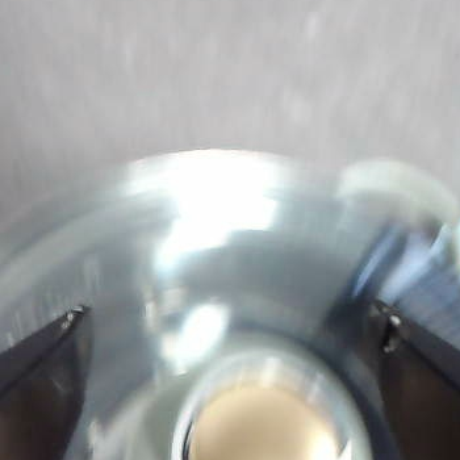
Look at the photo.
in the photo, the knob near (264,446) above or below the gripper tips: below
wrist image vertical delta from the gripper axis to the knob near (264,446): 4.3 centimetres down
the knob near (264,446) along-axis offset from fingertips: 1.0 centimetres
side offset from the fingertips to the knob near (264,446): 0.9 centimetres to the right
